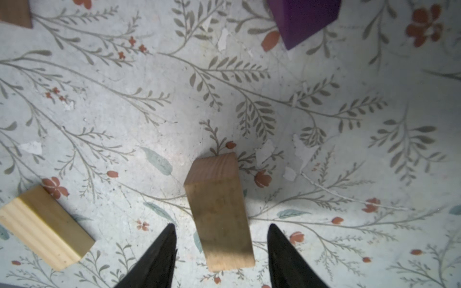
1. Distance between the pale block located at 219,212 and the purple block located at 302,17 please
0.100 m
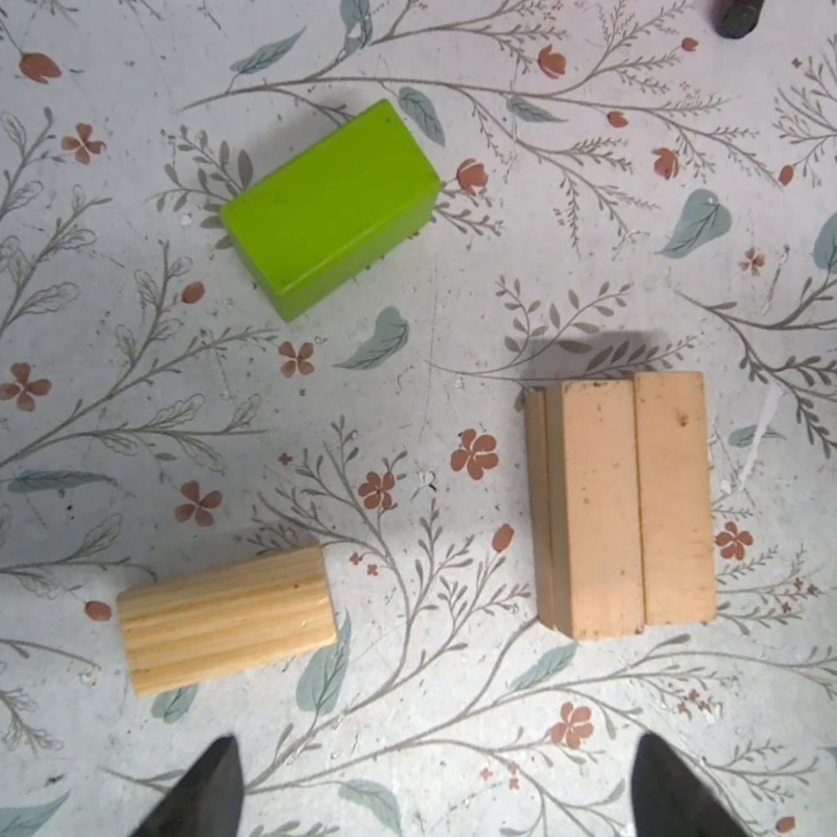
2. Distance between the grooved block located at 225,616 and the lime-green block located at 329,207 please
0.119 m
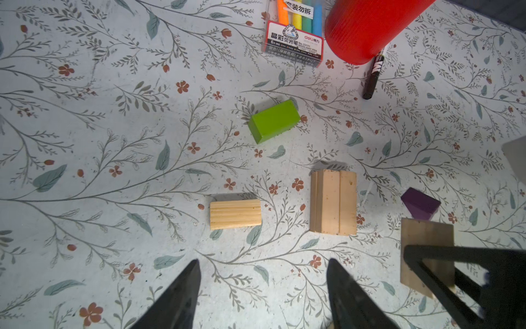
3. Distance between the lime-green block located at 274,121 and the black pen located at 372,77 please
0.202 m
